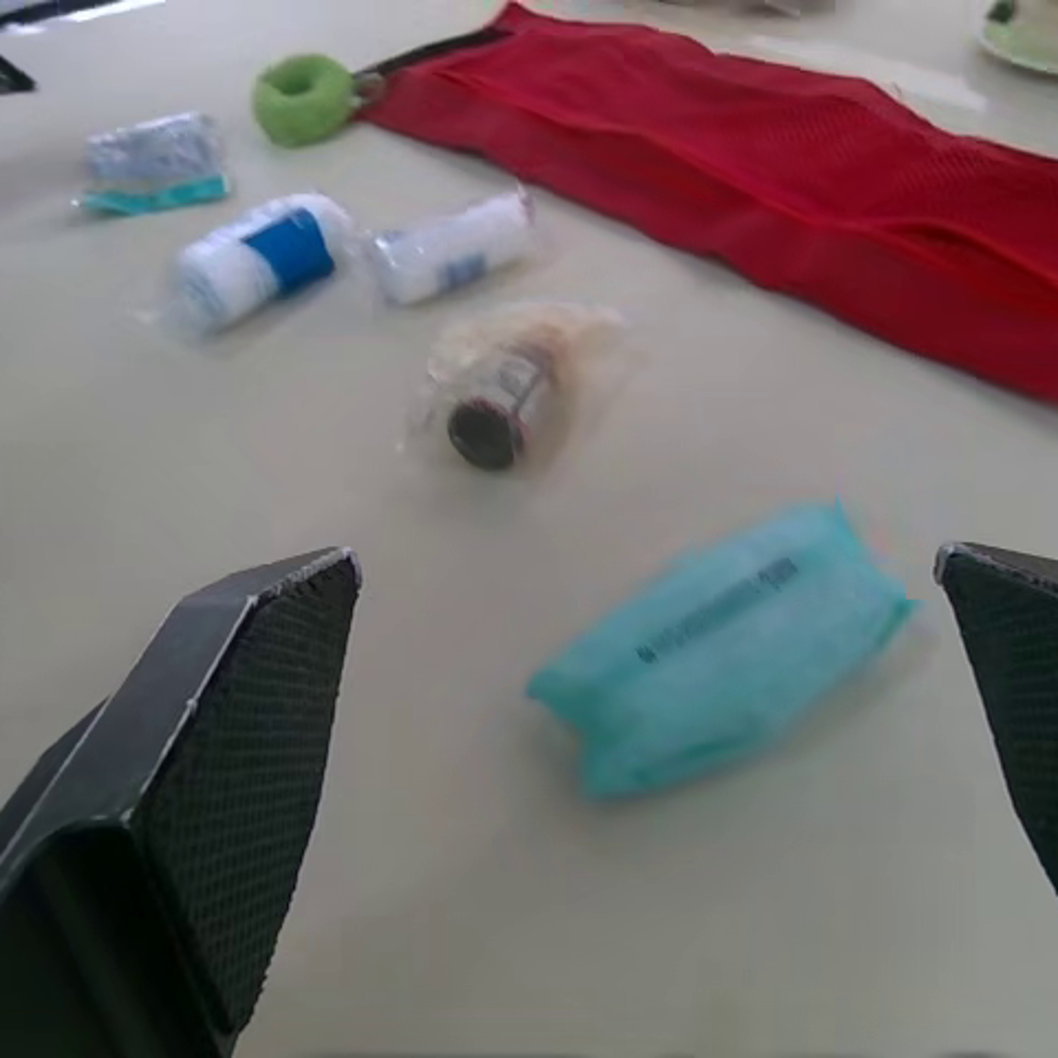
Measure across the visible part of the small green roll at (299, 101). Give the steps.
Real span ≈ 5.5 cm
Opposite edges: (254, 101), (353, 101)
Span in pixels = 353 - 254 = 99 px
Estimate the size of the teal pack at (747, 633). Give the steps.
Real span ≈ 9.2 cm
Opposite edges: (582, 761), (860, 547)
Span in pixels = √((860 - 582)² + (761 - 547)²) = 351 px
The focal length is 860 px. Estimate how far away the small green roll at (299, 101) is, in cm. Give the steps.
Distance = focal length × real span / span in pixels = 860 × 5.5 / 99 = 47.8 cm
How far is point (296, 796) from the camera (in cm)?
7.9
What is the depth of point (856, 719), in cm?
21.4
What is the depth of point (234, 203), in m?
0.443
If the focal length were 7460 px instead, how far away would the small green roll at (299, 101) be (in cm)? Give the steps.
Distance = focal length × real span / span in pixels = 7460 × 5.5 / 99 = 414.4 cm
